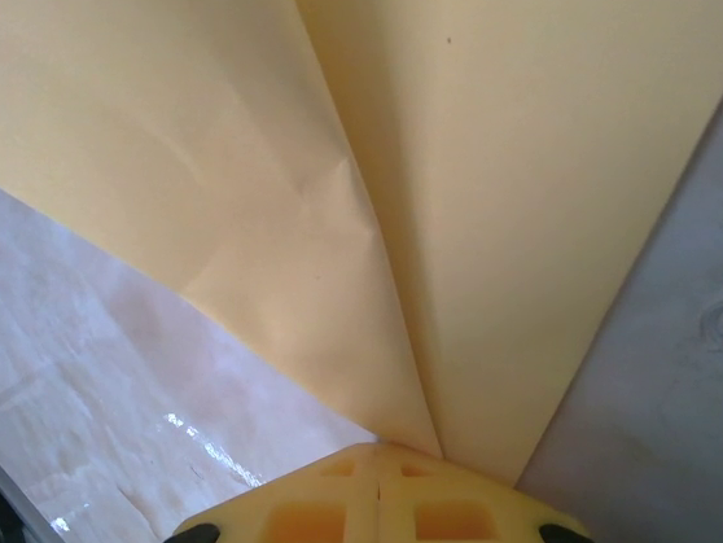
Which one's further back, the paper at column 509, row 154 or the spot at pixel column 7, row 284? spot at pixel column 7, row 284
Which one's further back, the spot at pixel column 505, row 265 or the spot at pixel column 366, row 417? spot at pixel column 366, row 417
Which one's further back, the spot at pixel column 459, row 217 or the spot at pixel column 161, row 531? spot at pixel column 161, row 531
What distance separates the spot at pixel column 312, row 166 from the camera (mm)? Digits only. 77
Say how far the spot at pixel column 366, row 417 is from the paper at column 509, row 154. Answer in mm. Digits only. 52
